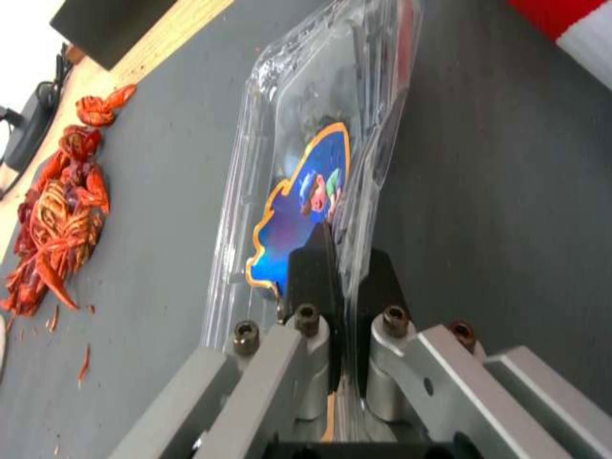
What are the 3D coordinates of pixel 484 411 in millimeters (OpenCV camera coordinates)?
(35, 27, 61)

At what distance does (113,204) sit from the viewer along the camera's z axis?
333mm

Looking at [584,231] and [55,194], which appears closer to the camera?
[584,231]

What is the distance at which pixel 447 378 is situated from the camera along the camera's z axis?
0.229ft

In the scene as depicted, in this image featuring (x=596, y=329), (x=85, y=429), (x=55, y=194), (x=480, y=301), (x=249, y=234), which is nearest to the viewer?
(x=596, y=329)

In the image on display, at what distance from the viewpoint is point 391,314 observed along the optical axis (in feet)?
0.313

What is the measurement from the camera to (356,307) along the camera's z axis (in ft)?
0.340

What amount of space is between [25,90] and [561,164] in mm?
1022

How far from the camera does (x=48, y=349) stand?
1.056 ft

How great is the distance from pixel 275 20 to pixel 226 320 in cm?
19.3

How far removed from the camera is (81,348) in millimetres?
284

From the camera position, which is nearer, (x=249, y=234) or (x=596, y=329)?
(x=596, y=329)

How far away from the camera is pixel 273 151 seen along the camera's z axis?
17.0 centimetres

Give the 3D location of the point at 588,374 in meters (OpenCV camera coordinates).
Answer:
(0.089, 0.034, 0.097)

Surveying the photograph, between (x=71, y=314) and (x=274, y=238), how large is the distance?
28.6cm

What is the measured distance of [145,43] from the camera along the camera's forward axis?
43.6cm

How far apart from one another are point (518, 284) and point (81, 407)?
317 millimetres

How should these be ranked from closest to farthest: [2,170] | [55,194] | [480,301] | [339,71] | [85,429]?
[480,301] < [339,71] < [85,429] < [55,194] < [2,170]

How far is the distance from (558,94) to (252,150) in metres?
0.148

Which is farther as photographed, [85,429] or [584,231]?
[85,429]

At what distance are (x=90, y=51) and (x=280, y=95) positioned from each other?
45.4cm

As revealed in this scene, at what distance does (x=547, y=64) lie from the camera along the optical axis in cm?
13.0

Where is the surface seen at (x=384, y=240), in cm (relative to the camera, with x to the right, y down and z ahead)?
(3.7, 0.3, 14.9)
